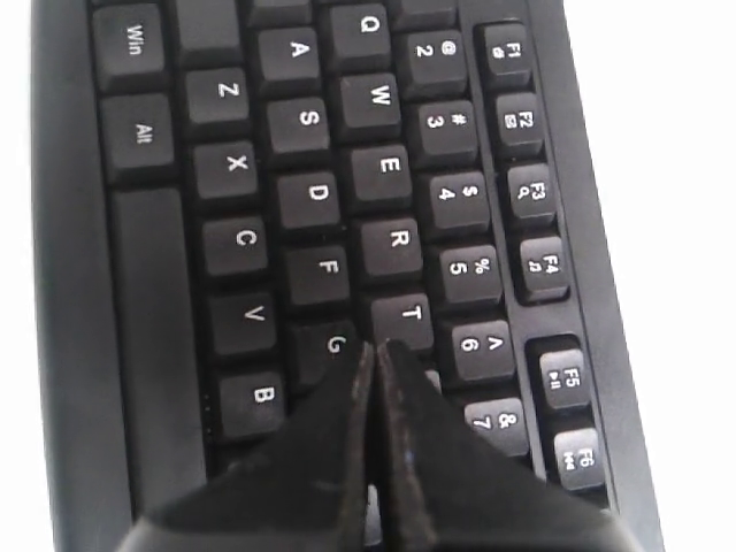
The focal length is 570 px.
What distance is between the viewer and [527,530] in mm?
52

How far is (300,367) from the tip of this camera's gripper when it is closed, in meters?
0.024

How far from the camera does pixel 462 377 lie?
138 mm

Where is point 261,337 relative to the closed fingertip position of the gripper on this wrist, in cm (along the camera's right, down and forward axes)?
(-2.7, -1.4, 1.5)

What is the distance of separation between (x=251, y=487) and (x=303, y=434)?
0.053 ft

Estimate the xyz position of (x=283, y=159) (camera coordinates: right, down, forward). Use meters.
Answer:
(-0.021, -0.023, 0.142)

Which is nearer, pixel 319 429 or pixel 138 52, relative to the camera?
pixel 319 429

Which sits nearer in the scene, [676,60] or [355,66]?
[355,66]

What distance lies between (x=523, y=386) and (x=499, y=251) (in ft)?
0.113

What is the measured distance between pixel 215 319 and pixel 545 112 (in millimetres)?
100

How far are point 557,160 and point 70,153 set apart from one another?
12.3 cm

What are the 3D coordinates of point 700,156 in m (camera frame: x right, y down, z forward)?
(0.104, -0.030, 0.178)

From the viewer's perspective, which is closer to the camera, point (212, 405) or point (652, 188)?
point (212, 405)

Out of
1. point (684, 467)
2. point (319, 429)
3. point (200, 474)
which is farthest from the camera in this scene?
point (684, 467)

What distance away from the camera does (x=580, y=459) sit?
13.7 centimetres

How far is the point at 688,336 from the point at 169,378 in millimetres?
147

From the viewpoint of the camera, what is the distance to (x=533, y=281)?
14.2cm

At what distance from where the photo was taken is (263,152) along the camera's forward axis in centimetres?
14.2

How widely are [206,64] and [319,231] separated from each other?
0.166 feet

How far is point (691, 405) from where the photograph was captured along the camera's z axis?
168 millimetres

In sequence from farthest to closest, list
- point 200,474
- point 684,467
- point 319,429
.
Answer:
point 684,467 > point 200,474 > point 319,429

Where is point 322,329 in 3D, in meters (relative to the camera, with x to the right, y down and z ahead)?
(-0.011, 0.019, 0.137)

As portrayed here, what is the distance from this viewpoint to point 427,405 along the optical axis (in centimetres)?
8.8

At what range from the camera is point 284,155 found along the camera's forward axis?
0.463 ft

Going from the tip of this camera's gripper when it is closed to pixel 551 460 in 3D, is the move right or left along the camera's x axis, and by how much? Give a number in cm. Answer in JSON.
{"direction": "right", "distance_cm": 4.3}

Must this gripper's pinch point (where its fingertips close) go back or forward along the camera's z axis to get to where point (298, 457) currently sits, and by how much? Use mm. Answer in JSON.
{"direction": "back", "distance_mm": 49}

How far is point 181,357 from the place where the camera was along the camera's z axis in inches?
5.25
